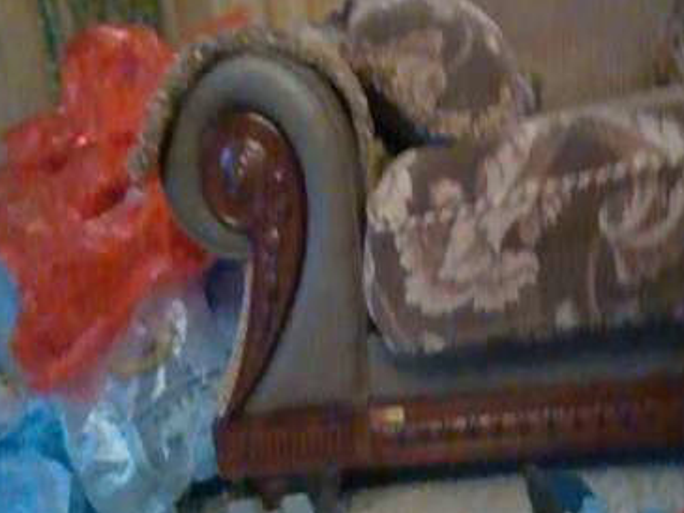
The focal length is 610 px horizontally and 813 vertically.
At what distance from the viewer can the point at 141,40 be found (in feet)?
4.598

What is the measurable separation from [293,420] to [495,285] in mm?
391

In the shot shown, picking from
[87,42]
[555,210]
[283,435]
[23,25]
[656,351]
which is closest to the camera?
[555,210]

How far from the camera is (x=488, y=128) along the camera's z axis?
0.928 meters

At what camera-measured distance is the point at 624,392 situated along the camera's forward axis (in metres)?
0.919

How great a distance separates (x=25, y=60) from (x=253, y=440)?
1.810 m

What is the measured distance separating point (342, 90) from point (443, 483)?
547 millimetres

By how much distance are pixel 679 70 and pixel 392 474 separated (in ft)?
3.061

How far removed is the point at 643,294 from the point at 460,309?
0.253m

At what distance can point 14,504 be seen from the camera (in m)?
0.973

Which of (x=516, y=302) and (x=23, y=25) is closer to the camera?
(x=516, y=302)

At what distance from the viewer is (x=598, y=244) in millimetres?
806

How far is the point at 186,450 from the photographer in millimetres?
1061

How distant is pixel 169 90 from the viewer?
911 millimetres

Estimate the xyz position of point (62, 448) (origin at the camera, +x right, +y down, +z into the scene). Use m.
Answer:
(-0.442, 0.231, 1.015)

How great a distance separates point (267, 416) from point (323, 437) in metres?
0.098

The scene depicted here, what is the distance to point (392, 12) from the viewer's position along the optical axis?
1.009 meters

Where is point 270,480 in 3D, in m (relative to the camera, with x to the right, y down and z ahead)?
(-0.118, 0.286, 1.045)

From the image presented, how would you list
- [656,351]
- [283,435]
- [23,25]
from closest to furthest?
[656,351] → [283,435] → [23,25]

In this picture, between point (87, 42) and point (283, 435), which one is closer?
point (283, 435)

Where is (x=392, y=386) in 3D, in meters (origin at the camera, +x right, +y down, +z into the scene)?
(0.085, 0.159, 0.990)

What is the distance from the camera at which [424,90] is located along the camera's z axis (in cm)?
93.9
